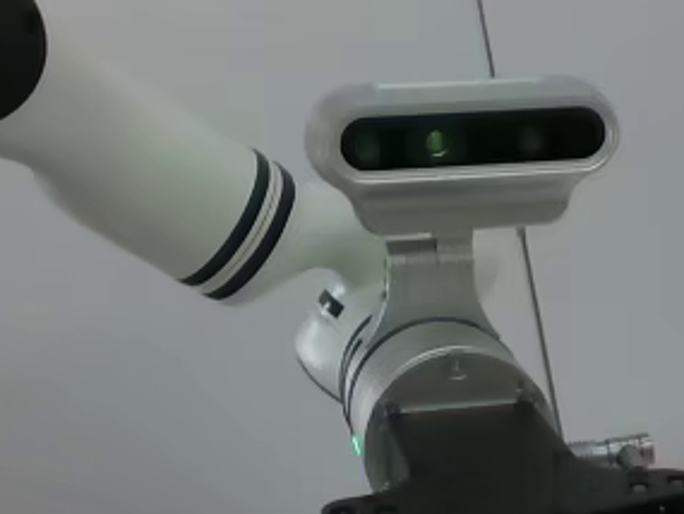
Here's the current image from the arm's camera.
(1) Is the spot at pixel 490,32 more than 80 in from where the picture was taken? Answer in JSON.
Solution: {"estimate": false}
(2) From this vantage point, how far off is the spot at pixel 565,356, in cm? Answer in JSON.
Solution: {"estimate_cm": 88.5}
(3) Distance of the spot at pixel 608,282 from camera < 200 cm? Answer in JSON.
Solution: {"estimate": true}
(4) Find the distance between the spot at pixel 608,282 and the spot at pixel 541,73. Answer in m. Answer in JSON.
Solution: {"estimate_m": 0.134}
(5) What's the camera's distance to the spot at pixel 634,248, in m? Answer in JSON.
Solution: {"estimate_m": 0.880}
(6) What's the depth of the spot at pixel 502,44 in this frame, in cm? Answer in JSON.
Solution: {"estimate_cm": 86.6}
